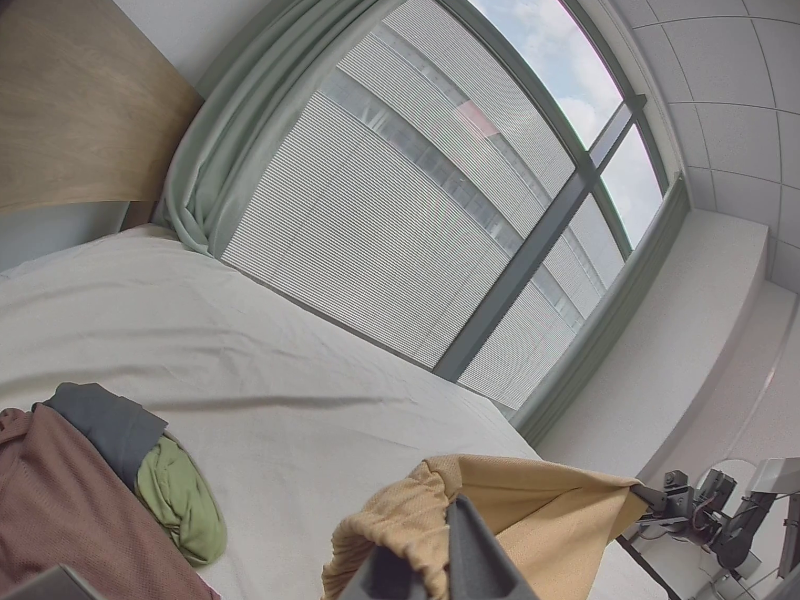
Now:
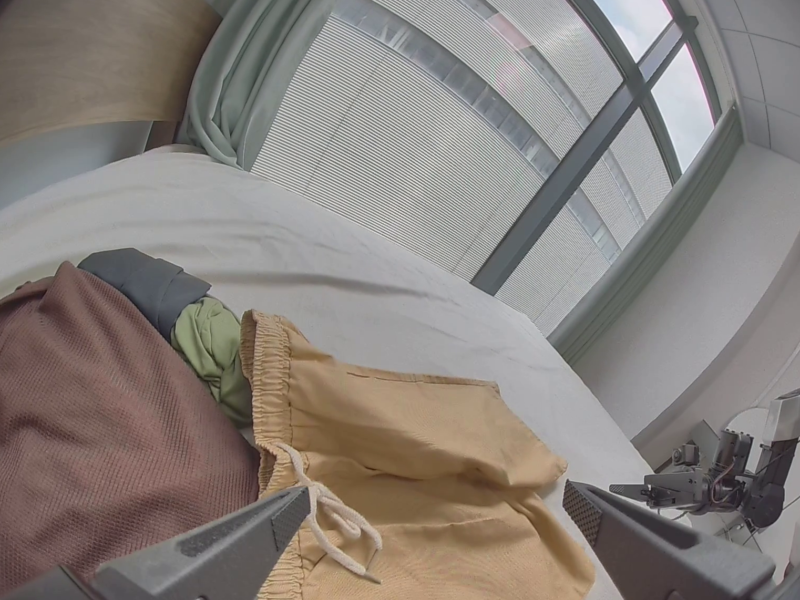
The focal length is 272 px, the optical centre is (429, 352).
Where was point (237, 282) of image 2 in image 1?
[194, 410]
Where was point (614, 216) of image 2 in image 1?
[574, 286]
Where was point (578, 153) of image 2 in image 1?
[541, 230]
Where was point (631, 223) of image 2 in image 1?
[590, 291]
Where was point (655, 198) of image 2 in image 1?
[611, 269]
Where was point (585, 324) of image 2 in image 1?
[553, 394]
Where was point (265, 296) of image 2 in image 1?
[219, 423]
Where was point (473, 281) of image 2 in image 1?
[440, 362]
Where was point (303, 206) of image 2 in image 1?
[270, 298]
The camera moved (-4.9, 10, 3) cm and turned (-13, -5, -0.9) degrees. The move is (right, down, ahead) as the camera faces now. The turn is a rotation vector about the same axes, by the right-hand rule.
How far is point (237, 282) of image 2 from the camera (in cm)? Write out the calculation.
Match in image 1: (194, 410)
Lens distortion: too large to triangulate
Depth by eye ≈ 33.2 cm
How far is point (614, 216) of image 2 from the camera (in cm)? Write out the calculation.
Match in image 1: (574, 286)
Lens distortion: too large to triangulate
Depth by eye ≈ 142.6 cm
